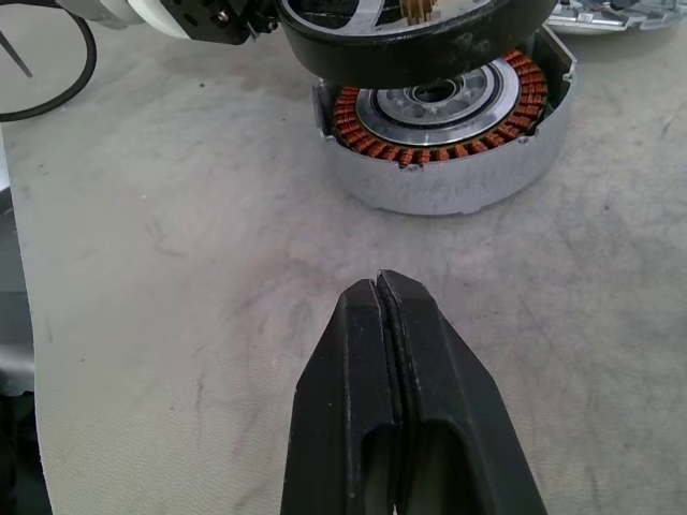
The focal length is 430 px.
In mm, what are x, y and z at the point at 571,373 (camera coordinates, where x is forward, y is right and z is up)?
(117, 65, -33)

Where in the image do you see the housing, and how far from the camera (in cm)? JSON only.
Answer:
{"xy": [451, 185], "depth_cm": 13.8}

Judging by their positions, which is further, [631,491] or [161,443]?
[161,443]

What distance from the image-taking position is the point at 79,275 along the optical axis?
0.188 meters

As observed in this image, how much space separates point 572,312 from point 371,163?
7.7 cm

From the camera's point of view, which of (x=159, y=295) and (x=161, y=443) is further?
(x=159, y=295)

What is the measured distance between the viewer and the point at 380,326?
7.2 cm

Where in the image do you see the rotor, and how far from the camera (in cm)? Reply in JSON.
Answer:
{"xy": [419, 44], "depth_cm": 10.1}

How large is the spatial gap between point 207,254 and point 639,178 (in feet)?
0.537

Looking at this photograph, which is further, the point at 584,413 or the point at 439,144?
the point at 439,144

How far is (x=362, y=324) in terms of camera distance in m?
0.072

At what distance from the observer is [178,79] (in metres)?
0.264

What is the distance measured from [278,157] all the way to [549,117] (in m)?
0.115

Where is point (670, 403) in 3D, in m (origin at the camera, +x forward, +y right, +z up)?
(0.108, 0.085, -0.038)

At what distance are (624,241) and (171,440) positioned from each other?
0.159 meters

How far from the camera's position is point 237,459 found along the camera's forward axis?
0.127 m

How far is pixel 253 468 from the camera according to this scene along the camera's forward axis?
0.408ft

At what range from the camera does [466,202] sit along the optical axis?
145 millimetres

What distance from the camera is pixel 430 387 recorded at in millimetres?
61
